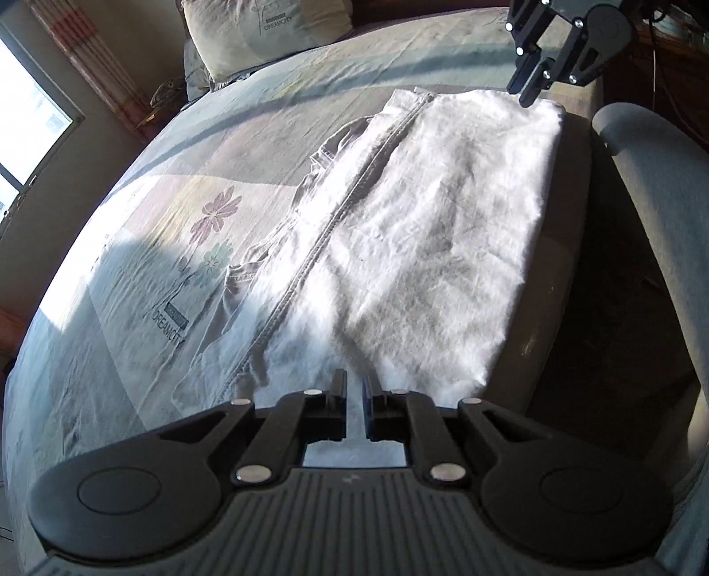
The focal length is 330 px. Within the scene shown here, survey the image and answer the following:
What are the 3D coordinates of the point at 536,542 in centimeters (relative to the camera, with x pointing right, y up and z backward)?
(3.0, -4.0, -3.7)

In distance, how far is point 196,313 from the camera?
35.3 centimetres

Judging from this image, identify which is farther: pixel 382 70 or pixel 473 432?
pixel 382 70

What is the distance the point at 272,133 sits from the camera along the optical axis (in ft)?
1.688

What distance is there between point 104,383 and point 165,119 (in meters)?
1.708

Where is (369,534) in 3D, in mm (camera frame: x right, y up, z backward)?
(3, -39, -45)

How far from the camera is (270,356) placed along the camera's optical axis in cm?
26.6

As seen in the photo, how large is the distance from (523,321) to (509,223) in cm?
8.2

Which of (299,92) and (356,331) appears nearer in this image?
(356,331)

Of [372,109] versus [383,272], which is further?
[372,109]

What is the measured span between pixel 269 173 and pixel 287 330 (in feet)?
0.911

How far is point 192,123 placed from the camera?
0.905m

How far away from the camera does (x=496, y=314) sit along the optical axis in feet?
0.684

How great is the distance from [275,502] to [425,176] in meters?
0.304

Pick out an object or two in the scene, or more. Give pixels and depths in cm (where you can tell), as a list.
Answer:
- white garment [421,221]: 27.6 cm
- window [26,110]
- pillow [265,31]: 72.5 cm
- pale flowered bed sheet [199,186]: 53.9 cm

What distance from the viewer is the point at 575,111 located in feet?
0.892

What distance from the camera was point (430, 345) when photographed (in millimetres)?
221

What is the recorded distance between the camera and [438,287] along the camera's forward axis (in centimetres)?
24.0
